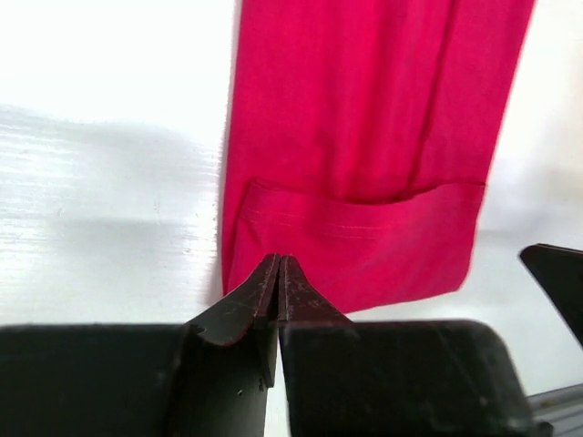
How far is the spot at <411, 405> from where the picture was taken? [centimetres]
roughly 3 cm
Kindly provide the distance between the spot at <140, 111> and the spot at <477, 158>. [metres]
roughly 0.24 m
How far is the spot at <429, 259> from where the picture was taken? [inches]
roughly 11 in
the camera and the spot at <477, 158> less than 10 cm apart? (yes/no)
no
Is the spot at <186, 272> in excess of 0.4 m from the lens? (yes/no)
no
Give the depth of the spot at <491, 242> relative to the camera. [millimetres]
roughly 323 mm
